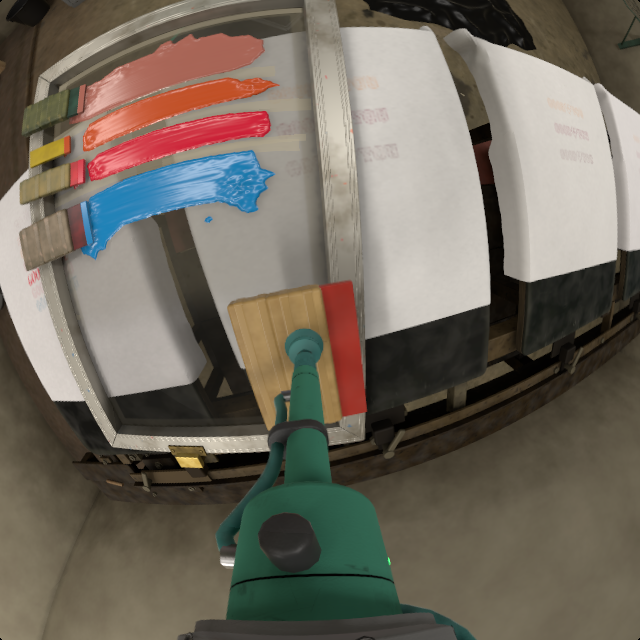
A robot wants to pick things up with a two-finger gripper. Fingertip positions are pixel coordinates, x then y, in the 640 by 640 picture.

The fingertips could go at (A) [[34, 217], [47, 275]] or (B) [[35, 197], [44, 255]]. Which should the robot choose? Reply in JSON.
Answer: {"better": "A", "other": "finger_hits_object"}

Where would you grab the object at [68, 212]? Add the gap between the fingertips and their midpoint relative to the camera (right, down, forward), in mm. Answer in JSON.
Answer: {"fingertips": [[58, 206], [67, 263]], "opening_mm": 80, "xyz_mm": [-340, -112, 231]}

